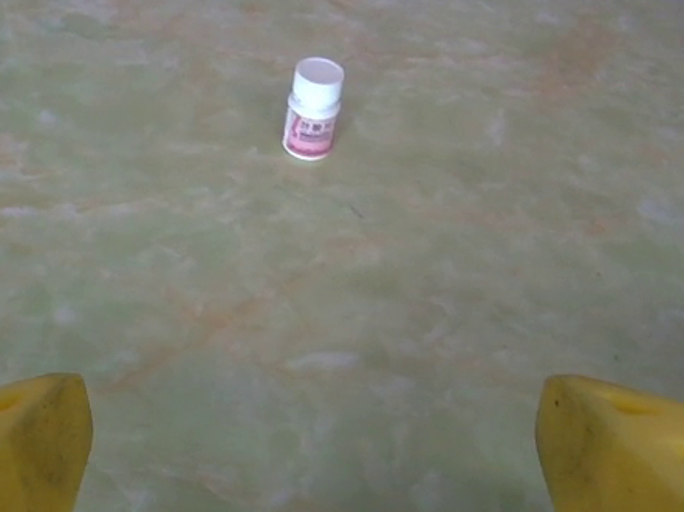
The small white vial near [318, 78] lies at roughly 30.9 cm from the camera.
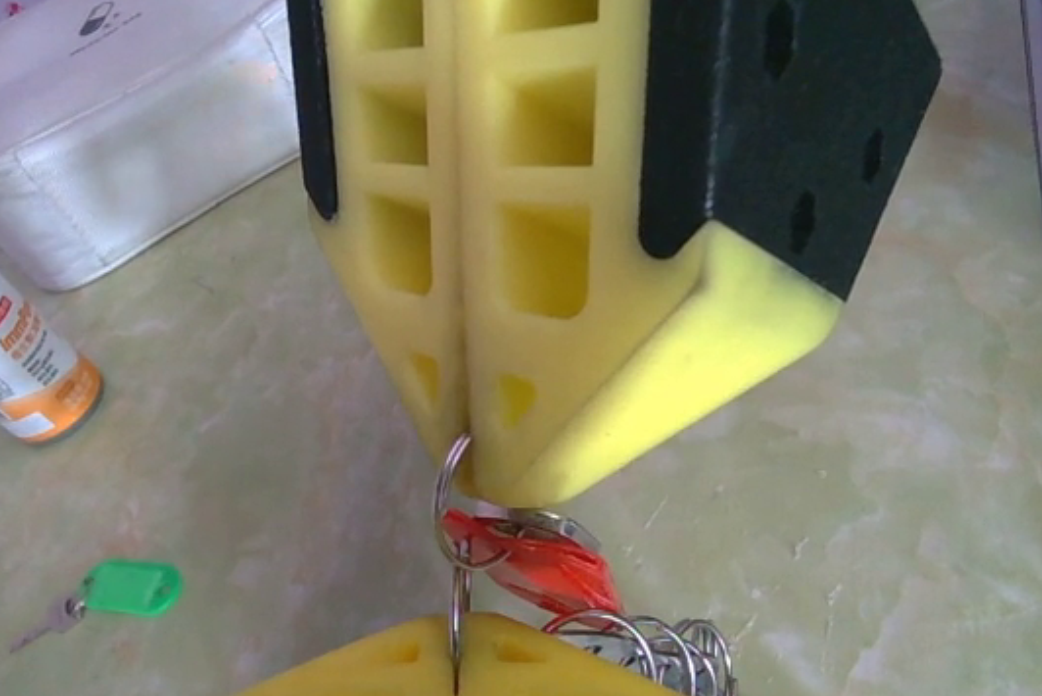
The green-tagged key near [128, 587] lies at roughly 31.8 cm from the camera.
